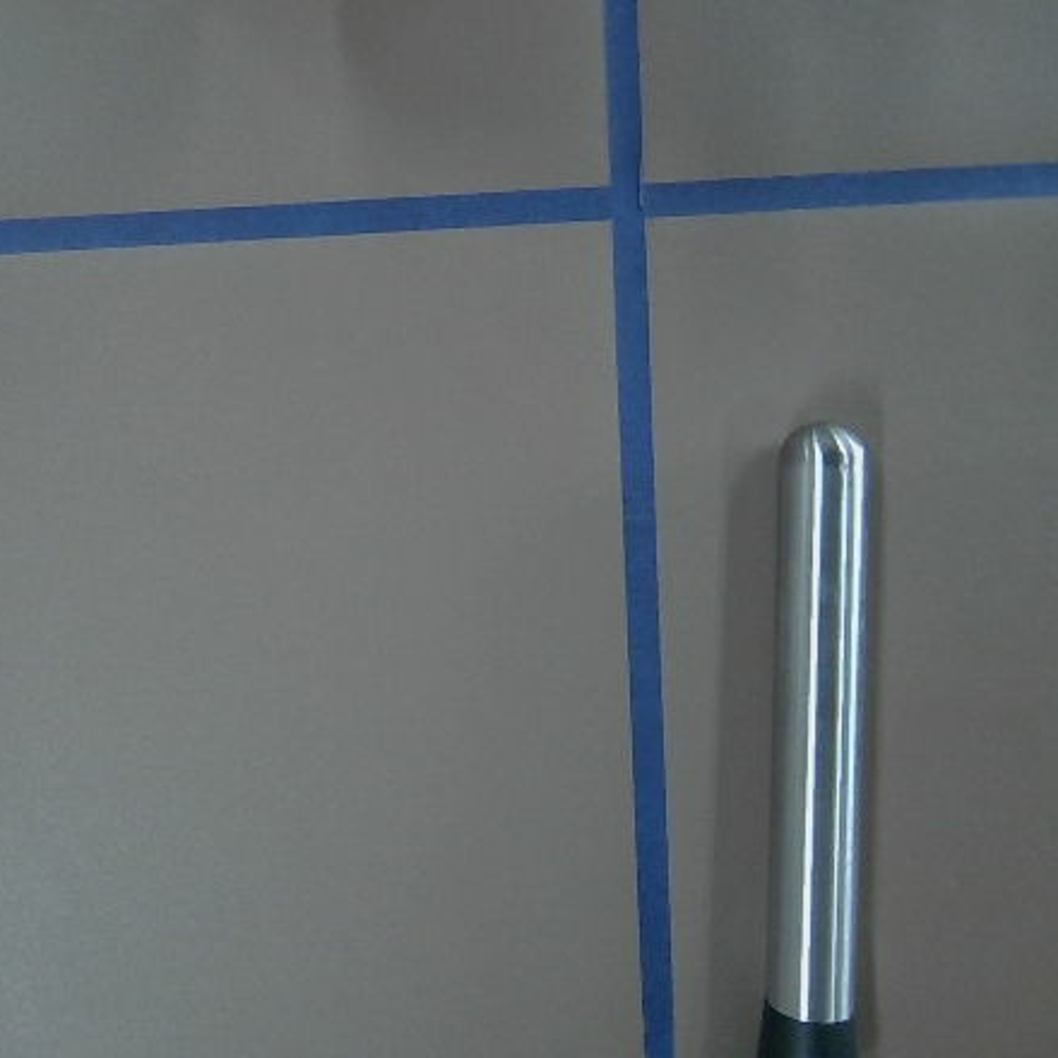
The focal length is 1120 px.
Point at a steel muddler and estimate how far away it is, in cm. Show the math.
Pixel: (816, 749)
Edge pixels: (774, 740), (868, 743)
Apparent size = √((868 − 774)² + (743 − 740)²) = 94 px
Real size ≈ 2.9 cm
Depth = focal length × real size ÷ apparent size = 1120 × 2.9 ÷ 94 = 34.6 cm
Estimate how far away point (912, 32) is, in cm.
32.5
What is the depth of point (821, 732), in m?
0.333
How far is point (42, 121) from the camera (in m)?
0.327
